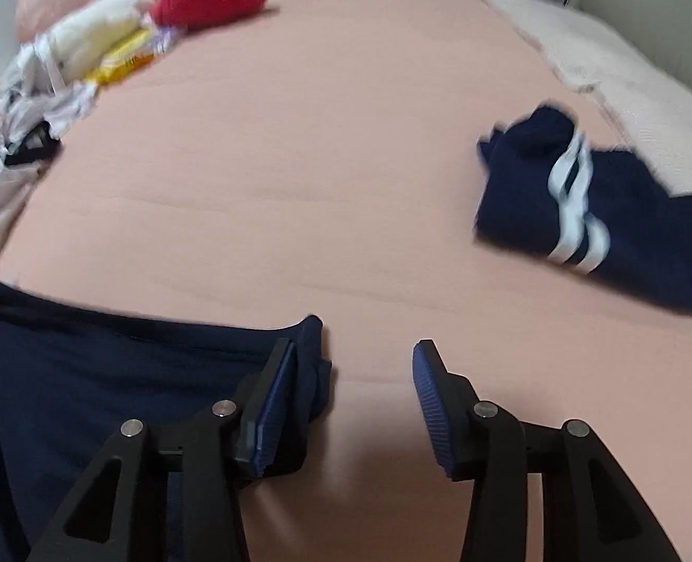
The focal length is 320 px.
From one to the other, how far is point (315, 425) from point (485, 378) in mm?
74

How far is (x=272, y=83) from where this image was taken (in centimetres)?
23.7

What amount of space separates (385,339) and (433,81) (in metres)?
0.25

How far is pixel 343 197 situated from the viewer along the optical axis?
6.77 inches

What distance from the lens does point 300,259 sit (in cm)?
15.2

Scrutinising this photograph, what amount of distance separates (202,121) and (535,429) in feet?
0.89

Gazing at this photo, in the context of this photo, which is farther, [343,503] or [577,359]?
[577,359]

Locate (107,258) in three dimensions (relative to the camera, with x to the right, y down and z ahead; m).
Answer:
(-0.138, -0.011, 0.148)

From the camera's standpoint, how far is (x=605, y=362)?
0.412ft

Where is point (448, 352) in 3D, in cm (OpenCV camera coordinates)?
(4.4, 3.1, 13.1)

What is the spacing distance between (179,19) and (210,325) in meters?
0.47

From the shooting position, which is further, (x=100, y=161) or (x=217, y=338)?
(x=100, y=161)

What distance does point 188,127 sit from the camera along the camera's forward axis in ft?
0.68

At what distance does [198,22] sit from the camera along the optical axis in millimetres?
321

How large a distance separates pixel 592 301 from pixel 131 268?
10.12 inches

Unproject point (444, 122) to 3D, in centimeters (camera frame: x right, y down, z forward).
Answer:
(7.5, -11.9, 21.4)

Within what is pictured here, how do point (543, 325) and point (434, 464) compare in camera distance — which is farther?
point (543, 325)

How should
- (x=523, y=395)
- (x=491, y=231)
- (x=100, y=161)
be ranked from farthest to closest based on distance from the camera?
1. (x=100, y=161)
2. (x=491, y=231)
3. (x=523, y=395)

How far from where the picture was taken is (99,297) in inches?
5.37

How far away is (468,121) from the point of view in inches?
8.57

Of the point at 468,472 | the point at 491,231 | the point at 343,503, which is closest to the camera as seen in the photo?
the point at 468,472

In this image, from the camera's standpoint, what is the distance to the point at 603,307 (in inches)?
5.57

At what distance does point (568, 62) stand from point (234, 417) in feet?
1.83
